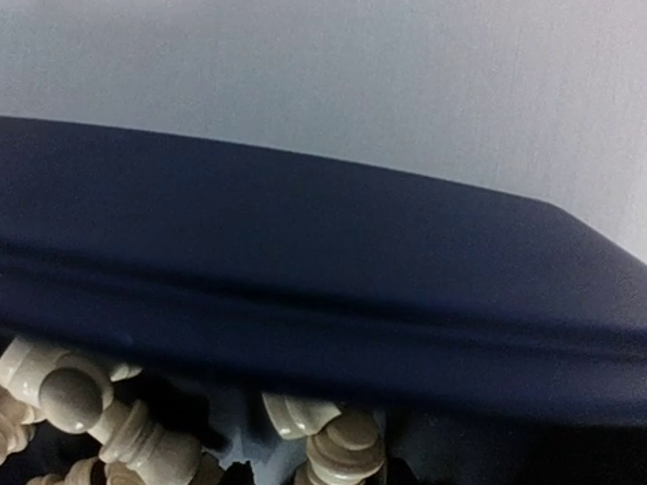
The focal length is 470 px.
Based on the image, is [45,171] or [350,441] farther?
[350,441]

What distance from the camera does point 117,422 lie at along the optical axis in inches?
3.35

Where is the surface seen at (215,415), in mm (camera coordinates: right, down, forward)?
(-23, 38, 96)

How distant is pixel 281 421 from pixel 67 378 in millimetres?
37

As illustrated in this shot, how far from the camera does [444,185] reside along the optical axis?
7.4 cm

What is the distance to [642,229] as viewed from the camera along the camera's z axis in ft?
0.27

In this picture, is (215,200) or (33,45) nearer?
(215,200)

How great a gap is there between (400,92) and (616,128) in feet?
0.14

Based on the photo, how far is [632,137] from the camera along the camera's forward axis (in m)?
0.08

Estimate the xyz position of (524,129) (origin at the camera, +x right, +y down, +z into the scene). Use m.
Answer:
(0.036, -0.020, 0.077)

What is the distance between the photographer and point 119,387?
0.308ft

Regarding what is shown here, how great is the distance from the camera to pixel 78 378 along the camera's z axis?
0.223 ft

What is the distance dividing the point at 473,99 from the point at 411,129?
0.040 ft

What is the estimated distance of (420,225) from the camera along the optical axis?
4.8 centimetres

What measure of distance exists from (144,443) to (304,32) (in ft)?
0.28

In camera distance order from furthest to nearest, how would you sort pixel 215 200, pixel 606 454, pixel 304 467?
1. pixel 304 467
2. pixel 606 454
3. pixel 215 200

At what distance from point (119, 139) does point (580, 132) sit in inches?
3.10

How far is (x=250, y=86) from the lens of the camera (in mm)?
76

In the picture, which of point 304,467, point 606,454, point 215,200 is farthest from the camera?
point 304,467

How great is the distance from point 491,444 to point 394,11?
0.09 m

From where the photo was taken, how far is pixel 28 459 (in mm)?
107

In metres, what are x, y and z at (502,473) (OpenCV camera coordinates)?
(0.044, 0.056, 0.100)

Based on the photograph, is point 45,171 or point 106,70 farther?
point 106,70
